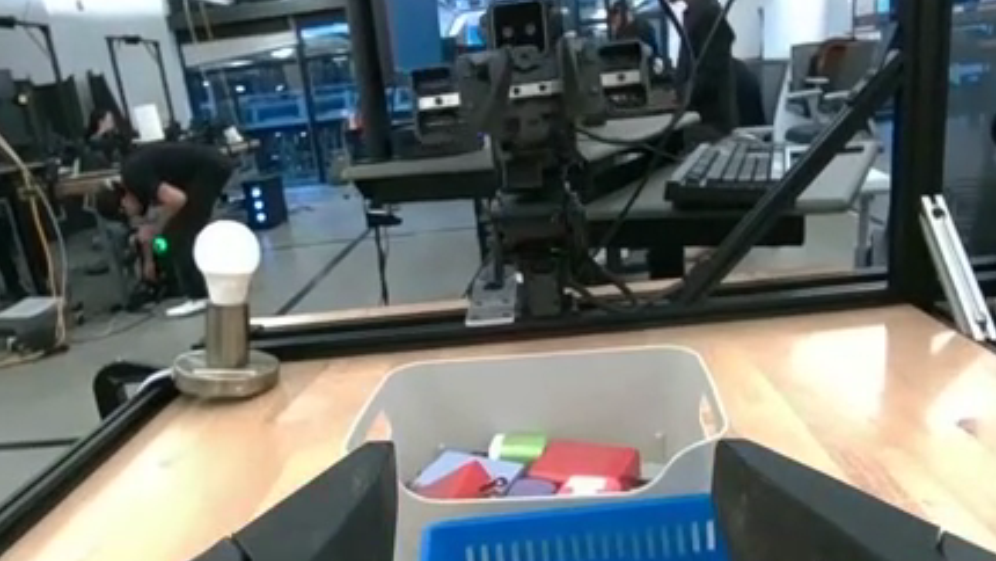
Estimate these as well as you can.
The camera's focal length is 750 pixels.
how much distance between gripper fingers and the red charger at (573,457)
A. 10.0 centimeters
B. 18.7 centimeters
C. 34.9 centimeters
C

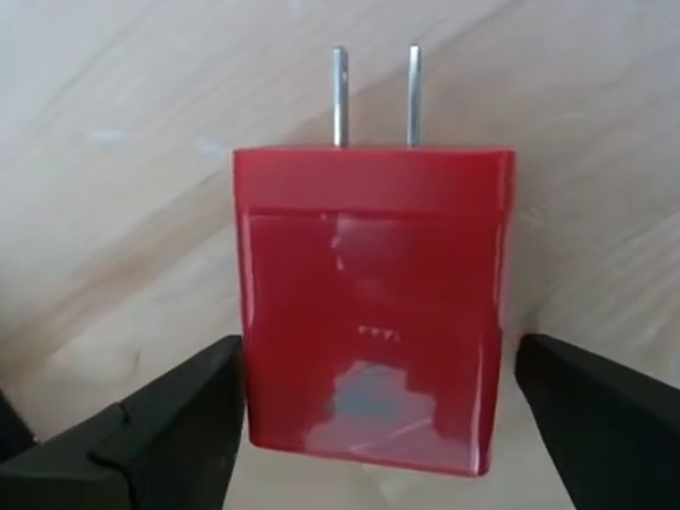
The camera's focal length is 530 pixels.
how much distance between gripper fingers and the red plug block
A. 0.8 centimeters
B. 1.7 centimeters
C. 3.4 centimeters
D. 7.0 centimeters
C

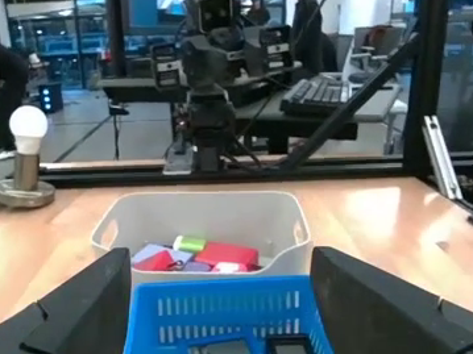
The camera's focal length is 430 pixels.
how much distance between gripper fingers and the red charger at (219,253)
A. 51.5 centimeters
B. 76.6 centimeters
C. 113.9 centimeters
D. 34.7 centimeters
D

